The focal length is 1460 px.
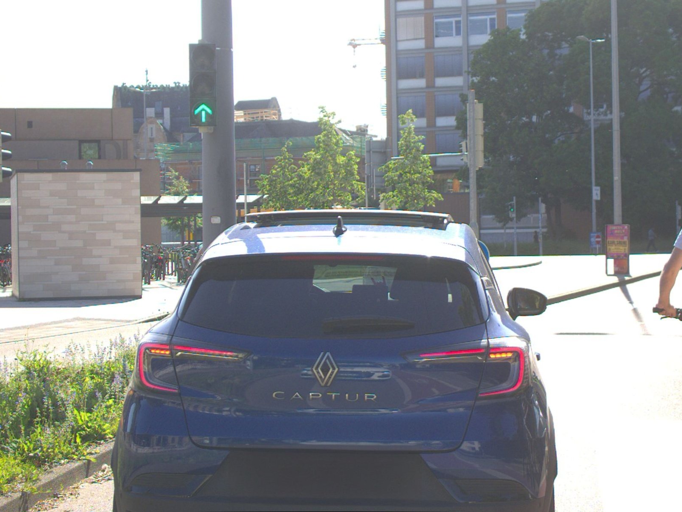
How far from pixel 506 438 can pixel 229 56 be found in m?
9.46

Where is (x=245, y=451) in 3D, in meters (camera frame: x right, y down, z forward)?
(-0.35, 0.72, 5.39)

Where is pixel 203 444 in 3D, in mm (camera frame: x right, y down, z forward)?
(-504, 689, 5371)

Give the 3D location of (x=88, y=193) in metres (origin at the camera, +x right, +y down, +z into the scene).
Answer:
(-5.60, -1.37, 32.28)

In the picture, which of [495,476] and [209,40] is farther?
[209,40]

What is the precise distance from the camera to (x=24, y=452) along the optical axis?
8.64 m

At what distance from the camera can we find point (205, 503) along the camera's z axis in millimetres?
5380

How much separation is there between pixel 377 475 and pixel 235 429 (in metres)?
0.55

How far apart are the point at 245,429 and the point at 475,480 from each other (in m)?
0.86

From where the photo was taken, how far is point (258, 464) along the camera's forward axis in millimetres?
5302

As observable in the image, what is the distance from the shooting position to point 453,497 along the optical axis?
531cm

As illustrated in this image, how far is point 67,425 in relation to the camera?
9905mm

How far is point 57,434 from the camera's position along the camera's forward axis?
8.68m

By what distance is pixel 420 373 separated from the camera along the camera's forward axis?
5.37 meters

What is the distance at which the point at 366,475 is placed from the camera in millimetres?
5358

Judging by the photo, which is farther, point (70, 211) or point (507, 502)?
point (70, 211)

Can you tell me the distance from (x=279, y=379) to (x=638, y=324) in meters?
17.5

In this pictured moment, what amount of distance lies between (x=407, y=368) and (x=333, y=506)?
57cm

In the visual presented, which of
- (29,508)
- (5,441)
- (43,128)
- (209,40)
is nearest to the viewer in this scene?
(29,508)

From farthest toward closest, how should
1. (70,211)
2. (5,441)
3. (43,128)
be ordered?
(43,128)
(70,211)
(5,441)

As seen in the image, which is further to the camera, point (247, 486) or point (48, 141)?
point (48, 141)

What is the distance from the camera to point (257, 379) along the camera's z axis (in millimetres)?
5394

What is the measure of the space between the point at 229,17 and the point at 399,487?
9.49 metres
